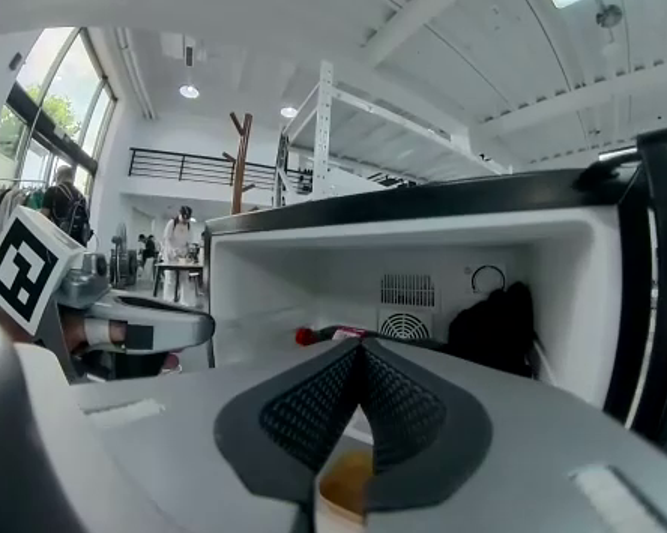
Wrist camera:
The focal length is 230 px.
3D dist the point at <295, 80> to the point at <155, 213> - 5.22 m.
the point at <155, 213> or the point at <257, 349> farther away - The point at <155, 213>.
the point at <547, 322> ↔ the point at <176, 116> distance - 7.48 m.
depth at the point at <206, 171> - 5.50 m.
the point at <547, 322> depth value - 0.15 m.
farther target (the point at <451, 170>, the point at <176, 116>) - The point at <176, 116>.
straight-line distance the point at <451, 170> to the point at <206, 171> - 6.22 m.
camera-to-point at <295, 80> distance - 3.46 m.
